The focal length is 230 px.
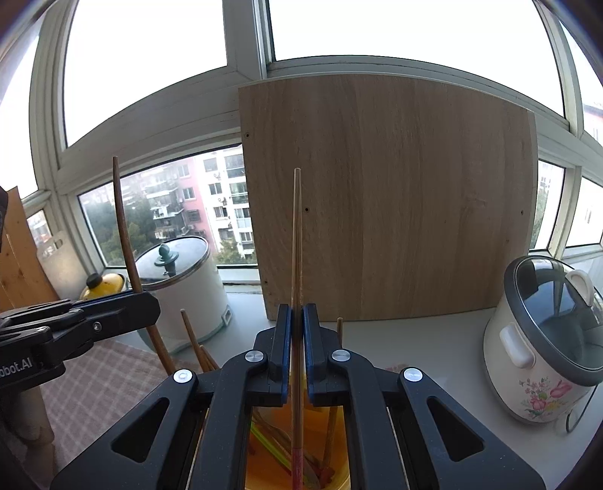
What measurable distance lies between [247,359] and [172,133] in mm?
425

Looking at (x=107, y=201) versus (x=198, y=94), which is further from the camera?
(x=107, y=201)

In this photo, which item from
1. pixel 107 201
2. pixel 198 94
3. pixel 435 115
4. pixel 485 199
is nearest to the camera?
pixel 435 115

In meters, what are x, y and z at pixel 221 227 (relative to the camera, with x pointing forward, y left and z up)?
(0.517, 0.175, 0.053)

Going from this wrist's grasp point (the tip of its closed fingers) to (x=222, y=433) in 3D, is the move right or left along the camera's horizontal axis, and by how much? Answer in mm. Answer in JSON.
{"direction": "left", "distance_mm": 20}

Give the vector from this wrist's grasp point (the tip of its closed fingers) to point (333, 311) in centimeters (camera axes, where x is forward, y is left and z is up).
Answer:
(27.3, -6.4, -7.3)

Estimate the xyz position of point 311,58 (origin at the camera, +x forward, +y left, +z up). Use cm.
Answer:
(30.6, -2.4, 34.0)

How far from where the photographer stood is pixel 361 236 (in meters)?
0.34

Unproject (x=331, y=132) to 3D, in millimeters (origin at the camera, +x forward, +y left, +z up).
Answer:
(295, -48, 167)

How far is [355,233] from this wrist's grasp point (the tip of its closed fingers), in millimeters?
240

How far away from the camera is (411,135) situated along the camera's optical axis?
0.28 meters

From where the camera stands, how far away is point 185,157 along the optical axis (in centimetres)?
42.1

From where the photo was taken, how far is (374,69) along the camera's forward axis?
0.30 meters

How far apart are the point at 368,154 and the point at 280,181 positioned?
5.23 inches

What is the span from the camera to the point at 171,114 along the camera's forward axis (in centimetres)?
32.4

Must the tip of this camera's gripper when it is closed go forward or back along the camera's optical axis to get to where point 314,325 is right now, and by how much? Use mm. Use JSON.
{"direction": "back", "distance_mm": 28}

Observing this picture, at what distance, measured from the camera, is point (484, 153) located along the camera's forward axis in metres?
0.26

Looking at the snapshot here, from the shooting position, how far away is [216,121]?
1.077 ft

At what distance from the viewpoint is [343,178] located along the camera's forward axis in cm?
31.7

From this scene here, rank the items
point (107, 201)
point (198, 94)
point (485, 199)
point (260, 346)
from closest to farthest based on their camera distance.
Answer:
point (260, 346) < point (485, 199) < point (198, 94) < point (107, 201)

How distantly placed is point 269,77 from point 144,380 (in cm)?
58.0

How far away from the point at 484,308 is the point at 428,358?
0.634 feet

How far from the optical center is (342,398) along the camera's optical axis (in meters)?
0.07

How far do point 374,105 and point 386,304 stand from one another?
1.066ft

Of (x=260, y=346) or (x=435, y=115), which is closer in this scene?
(x=260, y=346)

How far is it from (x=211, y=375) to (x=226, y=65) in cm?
44.3

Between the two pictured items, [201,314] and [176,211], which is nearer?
[201,314]
